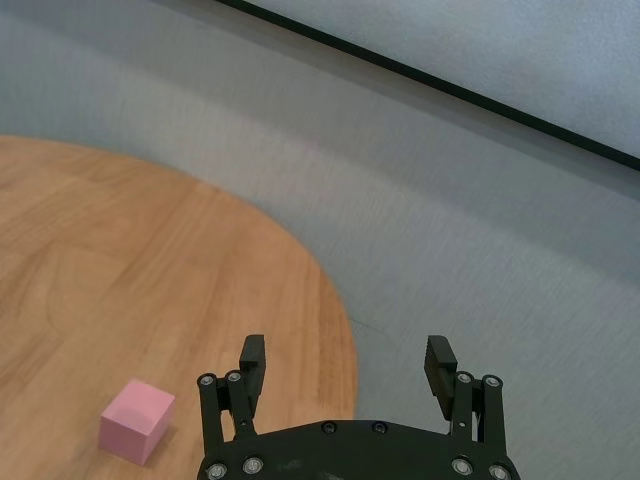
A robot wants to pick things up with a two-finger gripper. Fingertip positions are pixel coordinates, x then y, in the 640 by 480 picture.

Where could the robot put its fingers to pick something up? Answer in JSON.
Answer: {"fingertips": [[97, 412], [176, 446]]}

